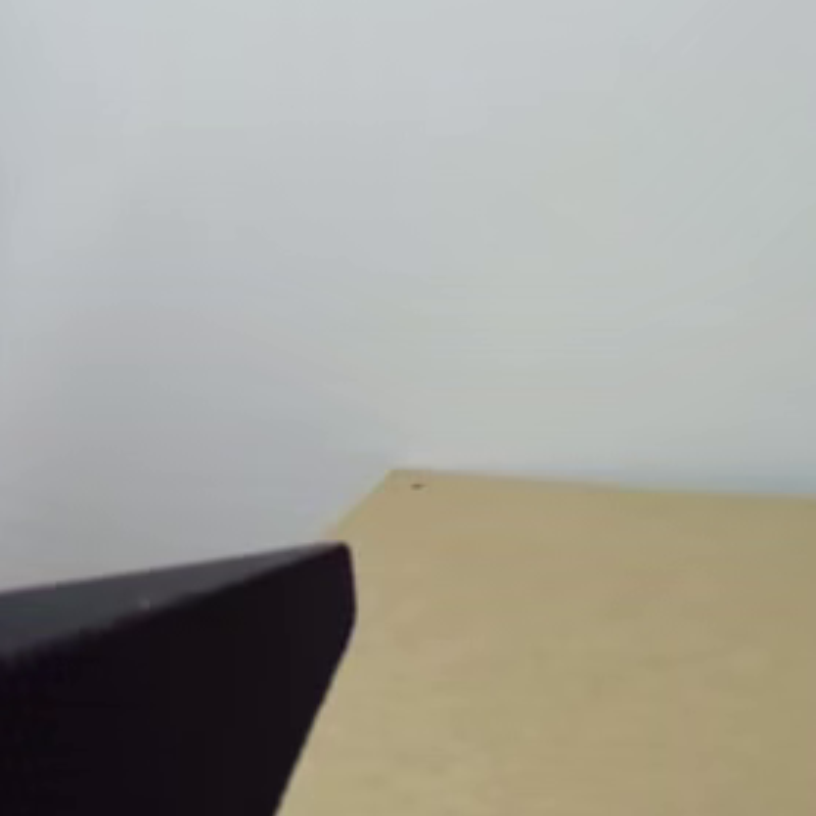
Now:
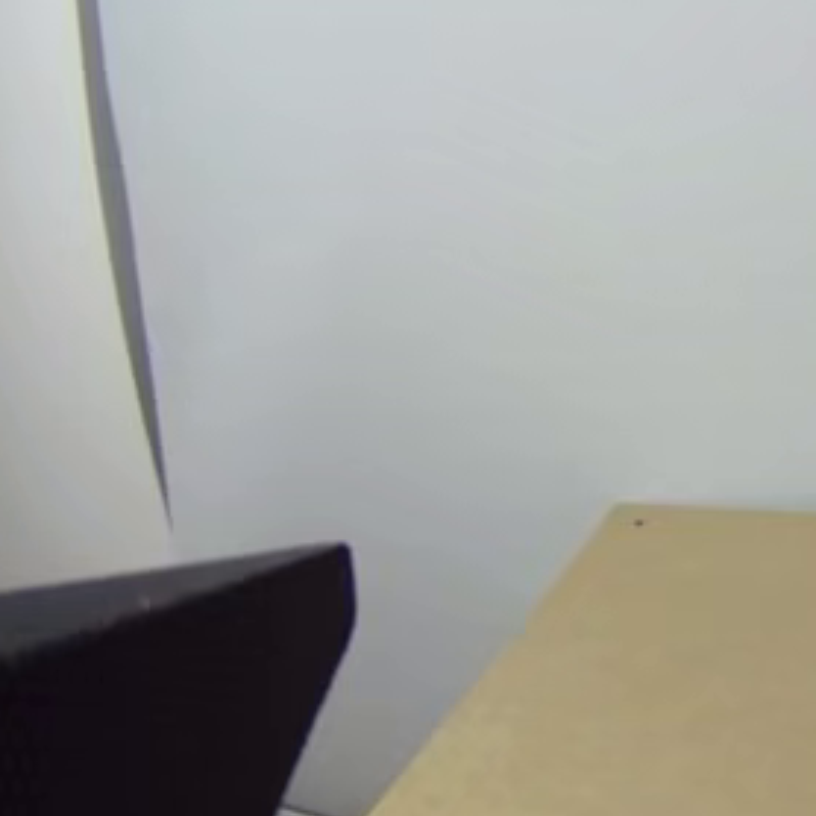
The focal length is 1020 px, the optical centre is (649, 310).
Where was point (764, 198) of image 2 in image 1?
[567, 152]
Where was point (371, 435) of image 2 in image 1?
[151, 394]
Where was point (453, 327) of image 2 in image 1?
[241, 278]
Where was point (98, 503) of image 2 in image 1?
out of view
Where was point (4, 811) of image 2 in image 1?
on the gripper
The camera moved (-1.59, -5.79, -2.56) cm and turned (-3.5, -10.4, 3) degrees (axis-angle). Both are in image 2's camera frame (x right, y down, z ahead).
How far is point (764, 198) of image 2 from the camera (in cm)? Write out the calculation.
In image 1: (567, 152)
Lens distortion: small
With the camera's turn undone = (567, 152) rotated by (3.5, 10.4, -3) degrees = (743, 87)
Shift in y = 87 - 198 = -111 px
Pixels from centre = 87 - 310 = -223 px
Depth = (focal length * move down - pixels from centre * move ahead) / shift = (1020 * (-5.79) - (-223) * (-2.56)) / (-111) = (-5905.8 - 570.88) / (-111) = -6476.68 / (-111) = 58.3 cm
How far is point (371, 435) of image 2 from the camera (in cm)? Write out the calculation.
In image 1: (151, 394)
Lens distortion: too large to triangulate
Estimated depth ≈ 69.8 cm
